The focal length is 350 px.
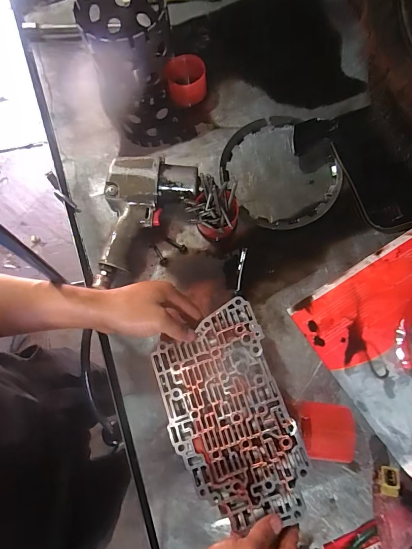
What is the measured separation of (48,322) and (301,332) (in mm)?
331

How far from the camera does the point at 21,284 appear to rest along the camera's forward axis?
364mm

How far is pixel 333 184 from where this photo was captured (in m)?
0.573

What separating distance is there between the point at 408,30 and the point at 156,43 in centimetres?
41.8

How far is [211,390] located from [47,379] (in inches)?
10.36

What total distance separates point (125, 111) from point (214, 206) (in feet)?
0.959

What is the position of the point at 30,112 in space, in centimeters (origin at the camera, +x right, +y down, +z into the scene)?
(-81.6, -75.4, 164.7)

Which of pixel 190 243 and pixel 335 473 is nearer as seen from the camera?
pixel 335 473

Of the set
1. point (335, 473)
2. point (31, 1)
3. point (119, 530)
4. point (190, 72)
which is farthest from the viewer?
point (119, 530)

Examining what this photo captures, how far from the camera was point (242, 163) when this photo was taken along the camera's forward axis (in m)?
0.589

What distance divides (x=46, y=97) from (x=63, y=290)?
43.8 centimetres

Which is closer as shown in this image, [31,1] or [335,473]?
[335,473]

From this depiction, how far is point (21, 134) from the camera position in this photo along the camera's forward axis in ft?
5.342

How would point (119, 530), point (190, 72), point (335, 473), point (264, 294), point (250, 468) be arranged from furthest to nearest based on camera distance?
point (119, 530), point (190, 72), point (264, 294), point (335, 473), point (250, 468)

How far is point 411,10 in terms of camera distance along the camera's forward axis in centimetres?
22.9

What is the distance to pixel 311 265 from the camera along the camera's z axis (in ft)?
1.779

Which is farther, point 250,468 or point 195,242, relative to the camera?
point 195,242

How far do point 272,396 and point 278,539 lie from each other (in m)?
0.141

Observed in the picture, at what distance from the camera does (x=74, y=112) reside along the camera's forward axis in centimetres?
62.3

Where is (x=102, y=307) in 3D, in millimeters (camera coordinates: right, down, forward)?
(-109, 35, 375)

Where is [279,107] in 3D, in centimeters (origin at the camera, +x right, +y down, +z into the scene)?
(12.7, -29.0, 61.4)

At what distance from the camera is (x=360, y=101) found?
2.015ft

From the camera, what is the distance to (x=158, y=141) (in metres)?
0.724
